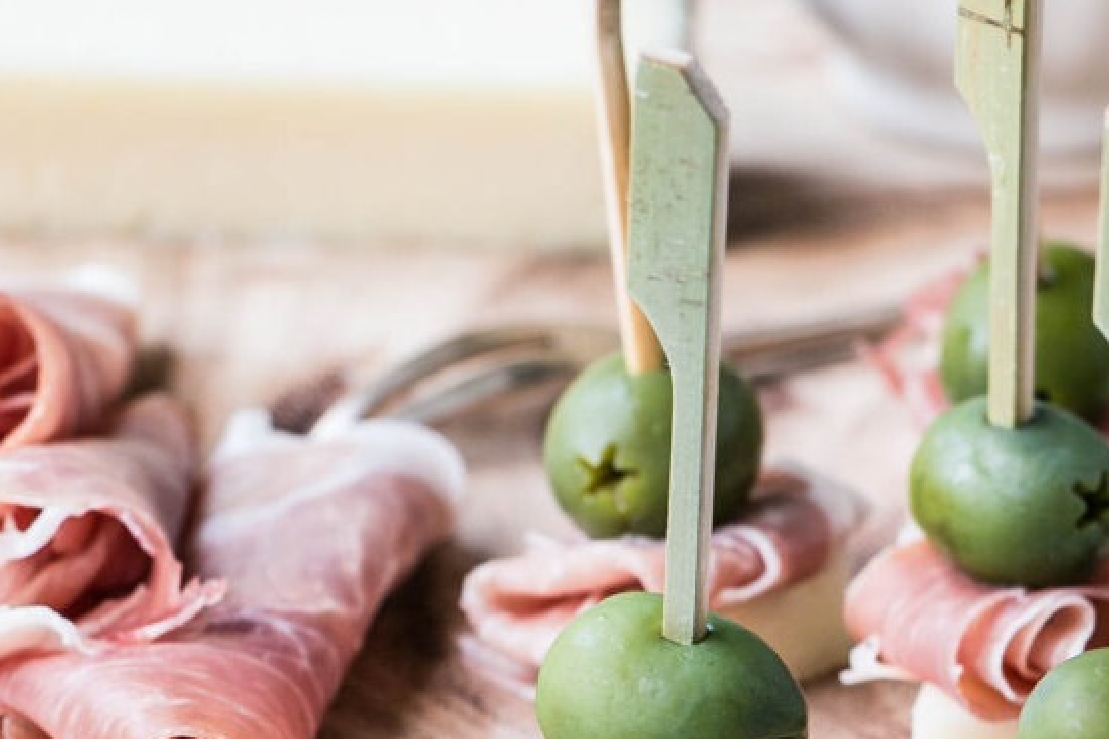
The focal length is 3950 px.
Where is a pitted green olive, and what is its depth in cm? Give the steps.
Position in the image: (668, 707)
Edge pixels: (537, 681), (806, 737)
Span in pixels = sqrt((806 - 537)**2 + (737 - 681)**2) = 275 px
Actual span ~ 2.4 cm
Depth = focal length * actual span / span in pixels = 3950 * 2.4 / 275 = 34.5 cm
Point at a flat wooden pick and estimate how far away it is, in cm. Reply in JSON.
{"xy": [605, 27], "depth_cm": 37.7}
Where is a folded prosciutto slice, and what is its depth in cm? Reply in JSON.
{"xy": [230, 667], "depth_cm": 38.7}
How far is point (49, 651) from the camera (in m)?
0.393
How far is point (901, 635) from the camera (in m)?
0.386
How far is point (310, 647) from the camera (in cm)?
39.6
